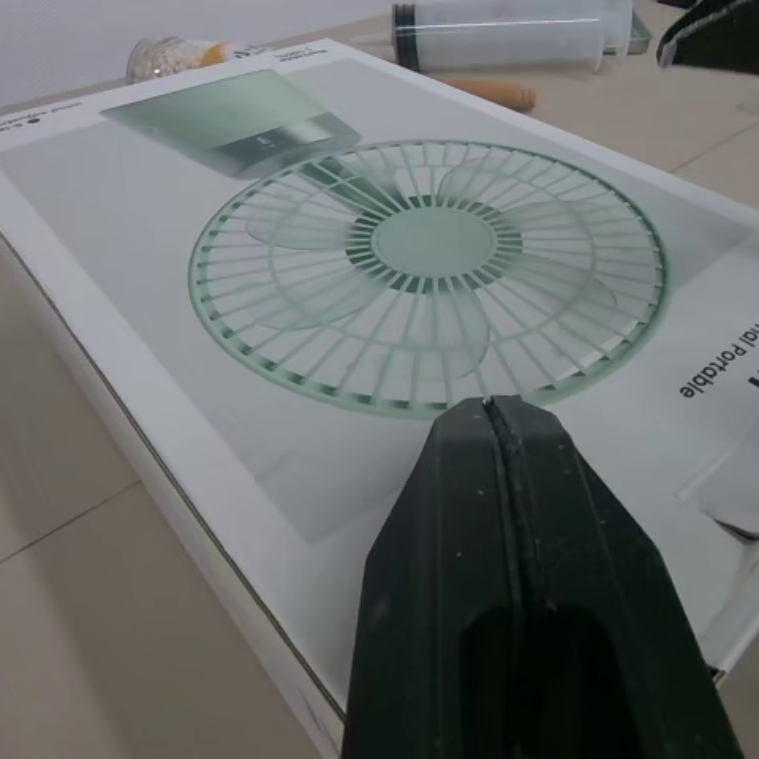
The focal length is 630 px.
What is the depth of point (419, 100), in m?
0.211
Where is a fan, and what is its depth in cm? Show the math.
Location: (391, 277)
Endpoints: (190, 278), (664, 278)
Span in pixels = 664 − 190 = 474 px
Real span ≈ 10.9 cm
Distance = focal length × real span ÷ span in pixels = 630 × 10.9 ÷ 474 = 14.5 cm
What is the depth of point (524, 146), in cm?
18.5
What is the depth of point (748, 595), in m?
0.090
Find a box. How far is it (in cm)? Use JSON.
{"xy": [283, 253], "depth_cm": 14.4}
